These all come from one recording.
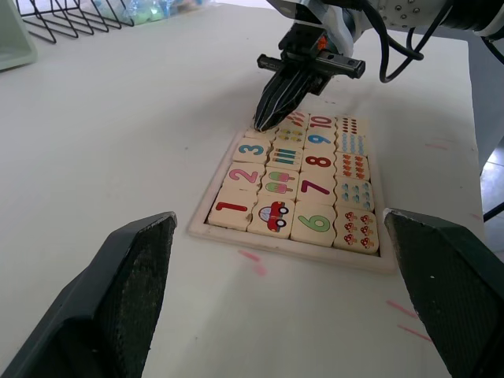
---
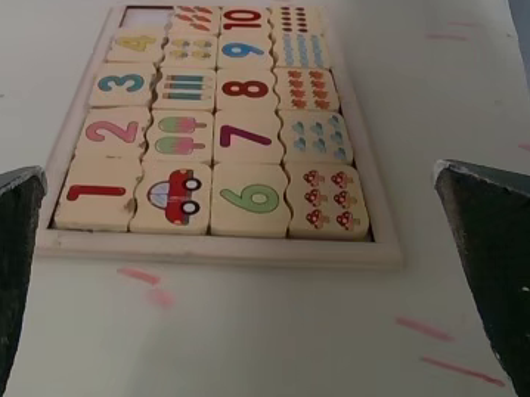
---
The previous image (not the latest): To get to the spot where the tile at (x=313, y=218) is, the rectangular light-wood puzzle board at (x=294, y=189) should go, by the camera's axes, 0.4 inches right, 0.8 inches down and 0.9 inches back.
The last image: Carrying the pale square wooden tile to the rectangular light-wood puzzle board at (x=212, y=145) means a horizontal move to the right in the frame.
